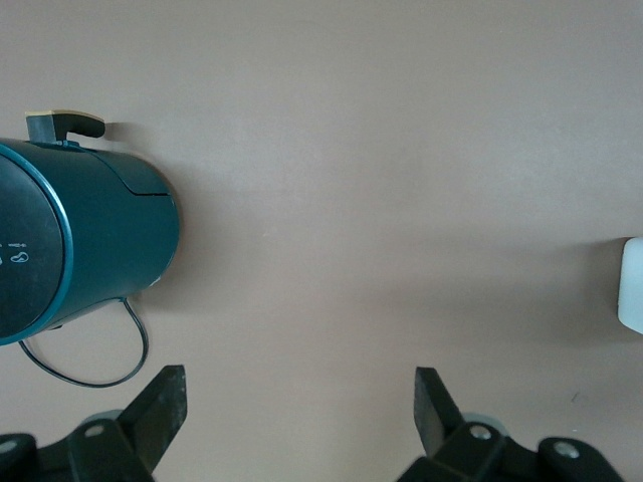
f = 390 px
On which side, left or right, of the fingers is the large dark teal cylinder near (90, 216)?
It's left for the large dark teal cylinder near (90, 216).
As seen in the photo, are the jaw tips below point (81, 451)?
No.
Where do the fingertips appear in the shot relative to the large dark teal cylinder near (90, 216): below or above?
In the shot, the fingertips are below the large dark teal cylinder near (90, 216).
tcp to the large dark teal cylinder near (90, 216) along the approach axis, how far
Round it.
25 centimeters forward.
